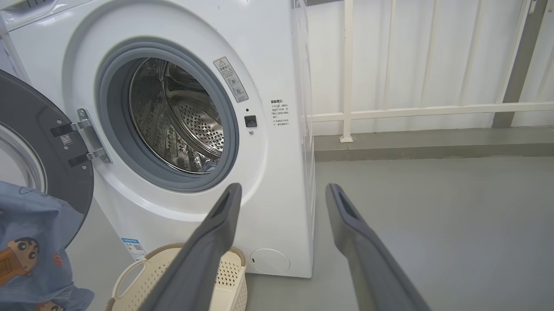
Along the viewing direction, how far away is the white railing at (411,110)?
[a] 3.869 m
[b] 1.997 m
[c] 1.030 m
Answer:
[c] 1.030 m
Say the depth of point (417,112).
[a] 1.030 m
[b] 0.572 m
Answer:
[a] 1.030 m
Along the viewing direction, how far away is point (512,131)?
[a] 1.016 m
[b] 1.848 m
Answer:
[a] 1.016 m
